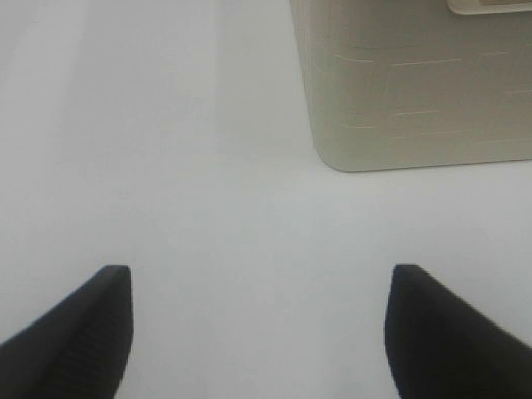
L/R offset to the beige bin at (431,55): 12.0 cm to the right
